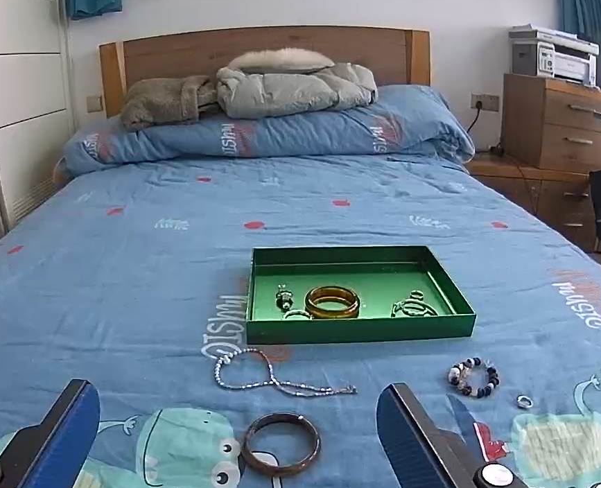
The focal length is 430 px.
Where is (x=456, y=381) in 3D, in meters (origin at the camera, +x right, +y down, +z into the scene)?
(0.181, 0.151, 0.446)

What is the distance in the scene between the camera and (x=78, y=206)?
1086 millimetres

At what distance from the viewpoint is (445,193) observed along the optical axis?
1.173 m

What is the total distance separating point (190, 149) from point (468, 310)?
3.979ft

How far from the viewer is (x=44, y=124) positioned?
5.394 ft

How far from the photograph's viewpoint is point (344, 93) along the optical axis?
1.535 meters

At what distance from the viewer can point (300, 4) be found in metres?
1.810

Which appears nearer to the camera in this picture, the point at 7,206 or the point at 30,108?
the point at 7,206

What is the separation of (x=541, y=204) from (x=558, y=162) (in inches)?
8.89

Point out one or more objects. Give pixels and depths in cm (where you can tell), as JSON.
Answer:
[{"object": "green tray", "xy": [361, 332], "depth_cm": 52.2}, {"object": "bed", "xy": [160, 283], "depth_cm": 66.8}, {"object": "amber bangle", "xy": [333, 302]}, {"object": "bead chain", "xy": [278, 377]}, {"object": "dark bangle", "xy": [281, 444]}]

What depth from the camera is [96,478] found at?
32.7cm

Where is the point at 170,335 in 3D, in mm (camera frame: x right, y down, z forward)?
(-170, 121, 534)

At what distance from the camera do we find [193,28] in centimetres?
181.3

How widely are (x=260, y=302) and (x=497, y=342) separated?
0.340 meters

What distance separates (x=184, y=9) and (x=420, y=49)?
3.724ft

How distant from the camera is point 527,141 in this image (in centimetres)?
186.2

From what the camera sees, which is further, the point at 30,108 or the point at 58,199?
the point at 30,108

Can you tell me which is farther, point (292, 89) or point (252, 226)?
point (292, 89)
